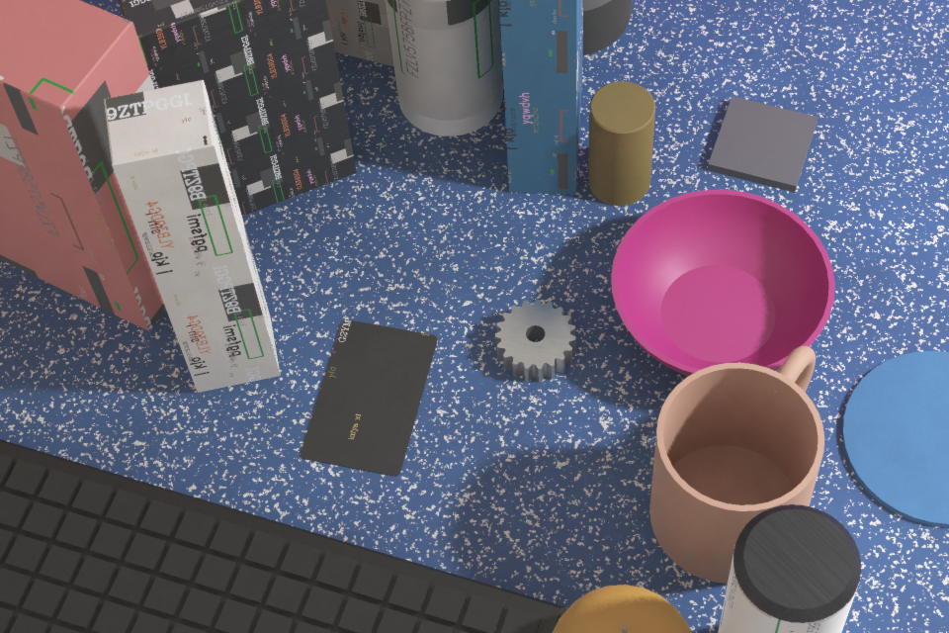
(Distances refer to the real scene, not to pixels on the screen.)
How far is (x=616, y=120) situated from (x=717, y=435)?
0.176m

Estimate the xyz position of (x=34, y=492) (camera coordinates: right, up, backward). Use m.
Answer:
(-0.224, -0.089, -0.901)

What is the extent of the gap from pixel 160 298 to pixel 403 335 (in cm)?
13.4

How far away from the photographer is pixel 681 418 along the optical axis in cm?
86.6

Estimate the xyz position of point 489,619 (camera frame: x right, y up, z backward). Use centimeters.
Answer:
(0.7, -14.6, -85.4)

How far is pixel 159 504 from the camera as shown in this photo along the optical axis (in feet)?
2.932

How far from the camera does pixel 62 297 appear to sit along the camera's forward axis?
981 millimetres

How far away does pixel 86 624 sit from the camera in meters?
0.862

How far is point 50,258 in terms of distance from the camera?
3.128 ft

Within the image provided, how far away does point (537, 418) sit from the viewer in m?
0.928

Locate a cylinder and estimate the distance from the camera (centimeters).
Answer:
[621,142], 94.4 centimeters

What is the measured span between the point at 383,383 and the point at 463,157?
0.503ft

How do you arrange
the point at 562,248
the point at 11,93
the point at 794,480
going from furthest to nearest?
the point at 562,248, the point at 794,480, the point at 11,93

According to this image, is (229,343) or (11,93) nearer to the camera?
(11,93)

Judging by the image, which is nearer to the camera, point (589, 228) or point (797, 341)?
point (797, 341)

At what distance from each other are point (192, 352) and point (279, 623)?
149mm

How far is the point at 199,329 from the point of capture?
893mm

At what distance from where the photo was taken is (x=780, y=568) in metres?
0.736

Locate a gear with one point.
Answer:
(542, 351)
